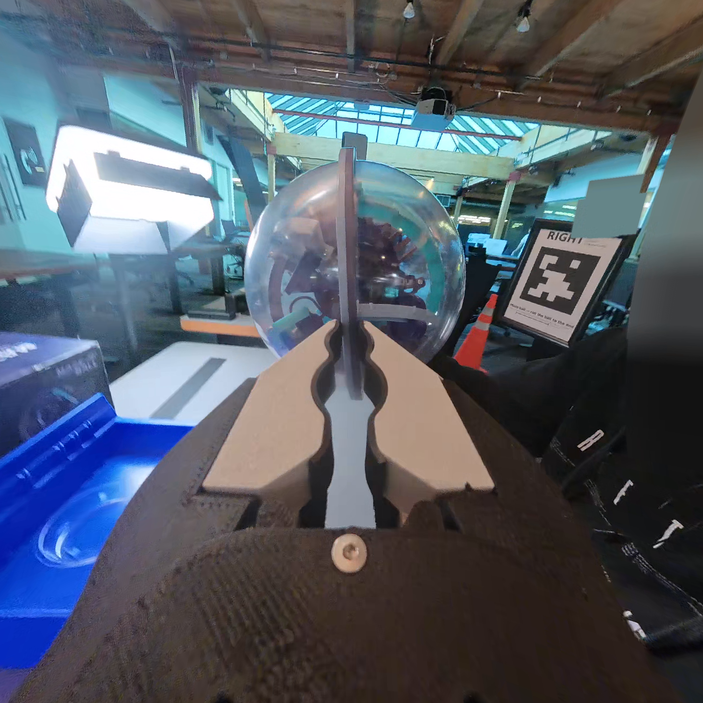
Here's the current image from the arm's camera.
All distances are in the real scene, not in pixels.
need distance the spot at (x=273, y=465) to the spot at (x=286, y=411) Answer: 2 cm
What's the camera depth reading for the spot at (x=273, y=465)? Answer: 7 cm
What's the camera depth reading for the spot at (x=276, y=470)? Answer: 7 cm
what depth is the spot at (x=435, y=92) at Answer: 406 cm
The spot at (x=29, y=669) is how far from the camera? Answer: 25 cm
Estimate how far from the lens the spot at (x=286, y=411) is. Answer: 8 cm
Range to the spot at (x=646, y=5)? Answer: 303 cm
